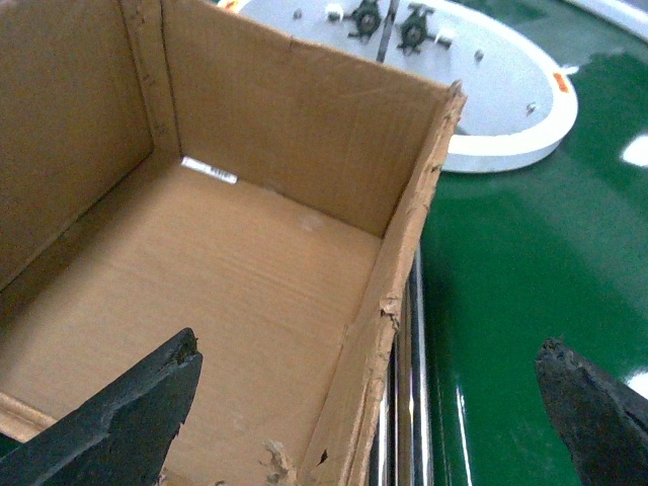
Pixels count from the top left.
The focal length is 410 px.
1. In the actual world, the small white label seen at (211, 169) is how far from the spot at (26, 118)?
about 19.0 centimeters
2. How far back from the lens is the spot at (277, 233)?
about 44.2 centimeters
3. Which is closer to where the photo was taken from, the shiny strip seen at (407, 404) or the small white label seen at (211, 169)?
the shiny strip
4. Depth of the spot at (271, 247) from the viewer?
about 42.9 centimeters
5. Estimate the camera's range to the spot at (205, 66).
about 38.4 centimeters
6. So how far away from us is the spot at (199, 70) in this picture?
about 39.0 centimeters
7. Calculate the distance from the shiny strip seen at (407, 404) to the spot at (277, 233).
about 21.7 centimeters
